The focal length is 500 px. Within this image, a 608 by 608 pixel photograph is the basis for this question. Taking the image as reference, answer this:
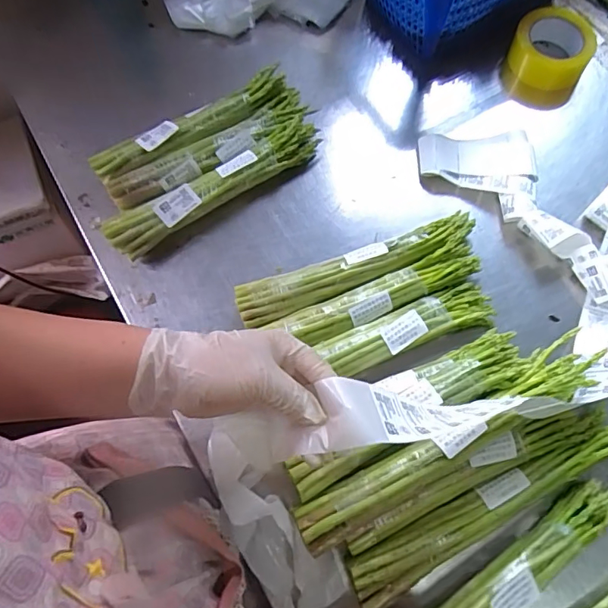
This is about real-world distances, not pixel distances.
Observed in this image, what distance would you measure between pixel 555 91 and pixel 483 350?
43.2cm

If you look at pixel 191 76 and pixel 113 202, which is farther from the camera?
pixel 191 76

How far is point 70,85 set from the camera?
2.822 feet

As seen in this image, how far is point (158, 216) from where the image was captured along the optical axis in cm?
59.0

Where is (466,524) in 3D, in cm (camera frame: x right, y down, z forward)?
(15.5, 20.5, 46.9)

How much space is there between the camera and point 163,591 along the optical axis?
14.78 inches

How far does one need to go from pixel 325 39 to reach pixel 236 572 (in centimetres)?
69.1

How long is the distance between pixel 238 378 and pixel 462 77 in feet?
1.920

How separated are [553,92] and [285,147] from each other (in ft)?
1.309

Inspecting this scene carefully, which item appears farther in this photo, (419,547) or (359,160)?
(359,160)

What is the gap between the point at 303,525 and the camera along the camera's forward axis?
442mm

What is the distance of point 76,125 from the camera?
929mm

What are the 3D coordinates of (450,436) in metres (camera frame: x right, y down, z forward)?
(0.136, 0.121, 0.455)

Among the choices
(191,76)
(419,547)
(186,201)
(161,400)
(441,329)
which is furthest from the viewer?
(191,76)

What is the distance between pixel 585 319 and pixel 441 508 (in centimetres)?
27.7

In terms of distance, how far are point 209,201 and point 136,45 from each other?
0.373m

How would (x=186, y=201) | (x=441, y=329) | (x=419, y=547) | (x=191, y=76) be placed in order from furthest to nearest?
(x=191, y=76) > (x=186, y=201) > (x=441, y=329) > (x=419, y=547)

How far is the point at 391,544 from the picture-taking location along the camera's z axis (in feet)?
1.530

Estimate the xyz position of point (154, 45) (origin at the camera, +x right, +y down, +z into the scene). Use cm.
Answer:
(-22.9, -40.6, 77.7)

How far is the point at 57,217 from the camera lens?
0.959 m

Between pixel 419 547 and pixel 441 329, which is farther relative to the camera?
pixel 441 329

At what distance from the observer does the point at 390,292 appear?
1.805ft

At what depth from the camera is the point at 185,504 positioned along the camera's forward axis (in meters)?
0.432
